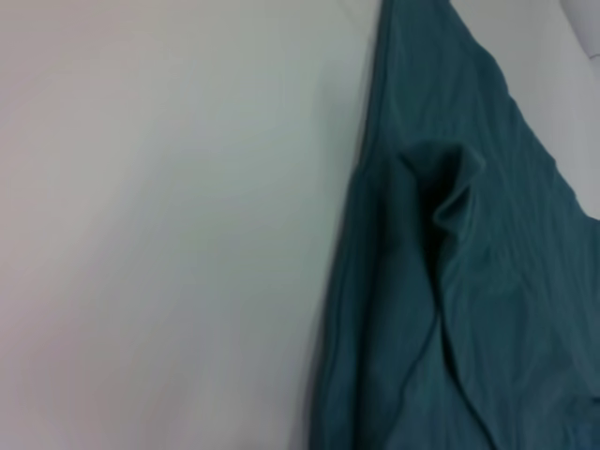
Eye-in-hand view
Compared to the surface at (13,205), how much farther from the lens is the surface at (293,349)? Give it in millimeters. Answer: ~65 mm
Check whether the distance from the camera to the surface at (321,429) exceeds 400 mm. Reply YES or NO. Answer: NO
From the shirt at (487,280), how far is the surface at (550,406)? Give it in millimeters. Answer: ~98 mm
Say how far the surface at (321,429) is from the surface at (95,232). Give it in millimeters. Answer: ~107 mm
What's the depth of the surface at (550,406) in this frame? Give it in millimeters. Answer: ~373 mm
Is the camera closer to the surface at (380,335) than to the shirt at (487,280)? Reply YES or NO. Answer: YES
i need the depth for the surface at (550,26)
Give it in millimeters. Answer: ~743 mm
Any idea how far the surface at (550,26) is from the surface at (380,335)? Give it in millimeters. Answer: ~655 mm
